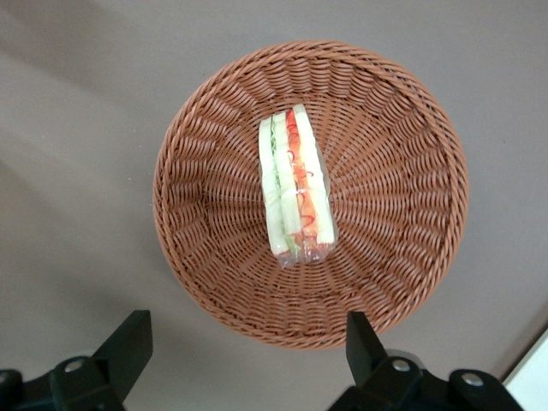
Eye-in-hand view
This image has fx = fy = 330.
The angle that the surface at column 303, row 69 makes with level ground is 60 deg.
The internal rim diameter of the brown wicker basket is 27.2 cm.
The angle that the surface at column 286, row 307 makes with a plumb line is 33 deg.
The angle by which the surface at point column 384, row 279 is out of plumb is 30 deg.
